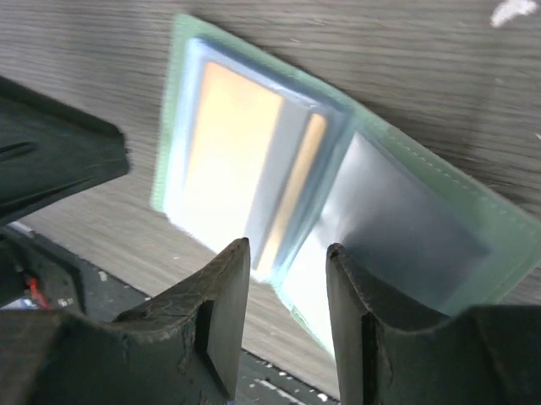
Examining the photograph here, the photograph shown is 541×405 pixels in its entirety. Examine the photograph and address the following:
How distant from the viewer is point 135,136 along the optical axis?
0.209 m

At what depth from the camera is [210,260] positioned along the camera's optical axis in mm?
214

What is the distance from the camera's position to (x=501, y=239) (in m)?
0.115

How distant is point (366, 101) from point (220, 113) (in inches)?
2.37

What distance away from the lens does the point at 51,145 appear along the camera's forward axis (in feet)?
0.488

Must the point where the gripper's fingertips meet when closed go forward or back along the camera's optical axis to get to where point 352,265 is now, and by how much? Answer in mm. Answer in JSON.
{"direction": "back", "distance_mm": 37}

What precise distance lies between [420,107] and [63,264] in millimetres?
317

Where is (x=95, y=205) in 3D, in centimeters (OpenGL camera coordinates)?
(-12.3, -0.2, -26.5)

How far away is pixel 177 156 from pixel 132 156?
5.3cm

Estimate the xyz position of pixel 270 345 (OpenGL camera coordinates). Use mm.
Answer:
(0, -84, -212)

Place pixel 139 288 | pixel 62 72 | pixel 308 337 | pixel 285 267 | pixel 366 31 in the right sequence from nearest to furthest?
1. pixel 366 31
2. pixel 285 267
3. pixel 308 337
4. pixel 62 72
5. pixel 139 288

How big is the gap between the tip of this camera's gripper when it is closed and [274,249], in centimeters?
1.8

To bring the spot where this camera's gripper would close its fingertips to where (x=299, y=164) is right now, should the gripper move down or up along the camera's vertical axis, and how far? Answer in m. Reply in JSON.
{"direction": "up", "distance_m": 0.034}

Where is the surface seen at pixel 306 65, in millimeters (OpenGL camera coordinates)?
(14, 51, -136)

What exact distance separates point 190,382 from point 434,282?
0.097 m

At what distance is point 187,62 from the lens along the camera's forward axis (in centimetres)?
16.8

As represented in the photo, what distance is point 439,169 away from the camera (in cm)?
11.9

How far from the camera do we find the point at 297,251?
0.536 ft

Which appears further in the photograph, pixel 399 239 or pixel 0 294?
pixel 0 294

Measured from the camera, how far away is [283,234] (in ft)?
0.528

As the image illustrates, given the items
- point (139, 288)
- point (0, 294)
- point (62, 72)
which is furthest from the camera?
point (0, 294)

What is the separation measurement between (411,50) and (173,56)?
108 mm

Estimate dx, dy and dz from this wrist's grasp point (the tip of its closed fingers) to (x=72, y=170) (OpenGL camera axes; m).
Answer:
(-0.088, 0.033, -0.007)

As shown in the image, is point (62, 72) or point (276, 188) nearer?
point (276, 188)

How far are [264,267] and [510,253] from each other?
0.337ft

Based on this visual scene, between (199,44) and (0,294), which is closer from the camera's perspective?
(199,44)

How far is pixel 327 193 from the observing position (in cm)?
14.5
